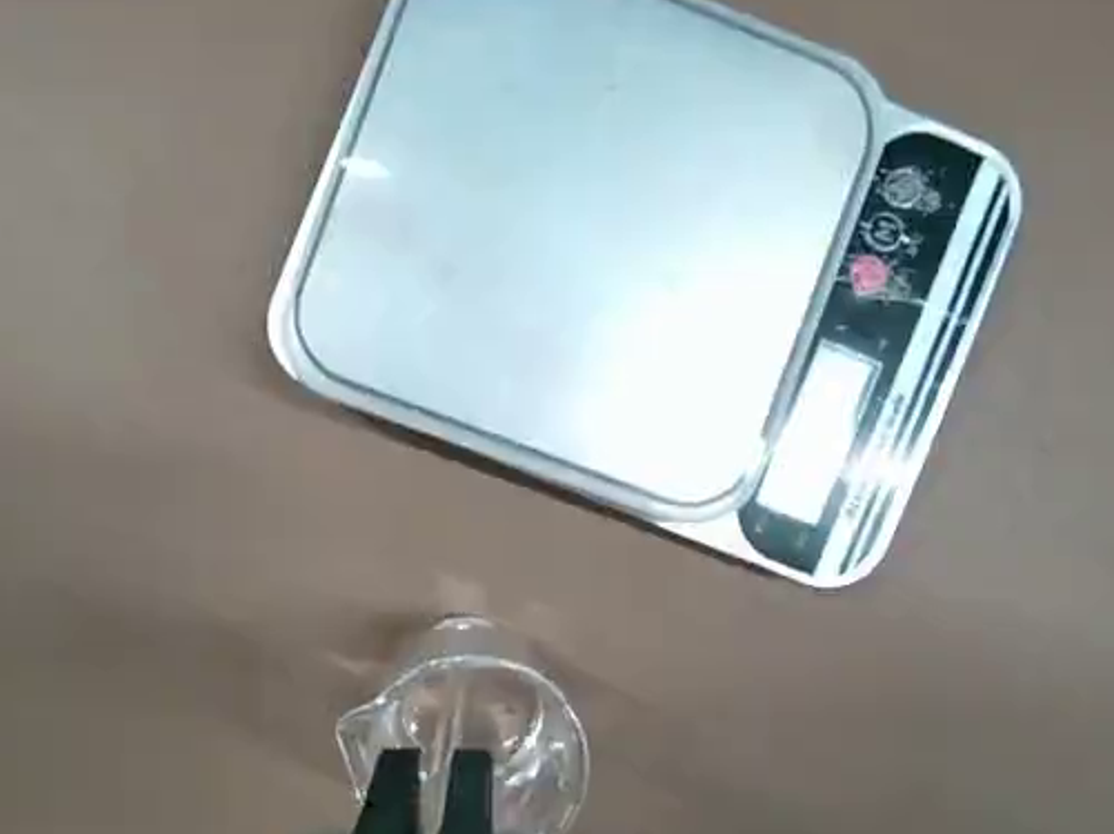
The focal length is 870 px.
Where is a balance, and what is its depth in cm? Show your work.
Pixel: (625, 252)
Edge pixels: (338, 128), (958, 372)
Span in pixels = √((958 - 338)² + (372 - 128)²) = 666 px
Real span ≈ 20.1 cm
Distance from the camera = focal length · real span / span in pixels = 870 · 20.1 / 666 = 26.3 cm
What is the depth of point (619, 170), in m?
0.246
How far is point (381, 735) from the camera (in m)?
0.269
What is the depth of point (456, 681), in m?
0.266
